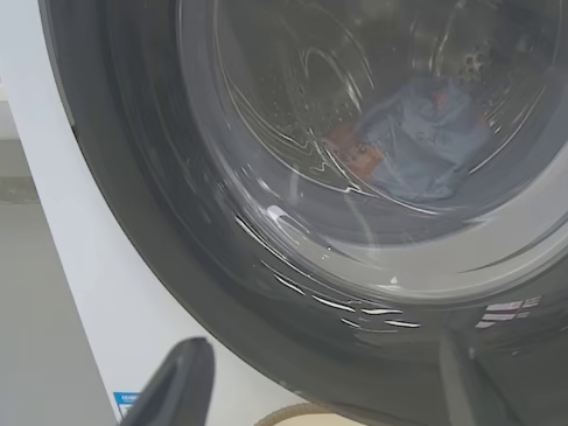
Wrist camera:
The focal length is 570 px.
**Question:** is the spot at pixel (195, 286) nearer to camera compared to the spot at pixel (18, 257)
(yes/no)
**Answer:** Yes.

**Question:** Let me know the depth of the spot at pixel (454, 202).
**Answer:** 0.469 m.

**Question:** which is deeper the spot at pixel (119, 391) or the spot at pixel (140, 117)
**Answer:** The spot at pixel (119, 391).

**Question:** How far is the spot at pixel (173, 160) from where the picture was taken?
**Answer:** 0.450 m.

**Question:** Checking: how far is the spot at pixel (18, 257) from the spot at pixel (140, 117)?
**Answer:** 0.743 m.

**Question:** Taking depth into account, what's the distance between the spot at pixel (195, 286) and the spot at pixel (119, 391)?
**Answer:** 0.208 m.

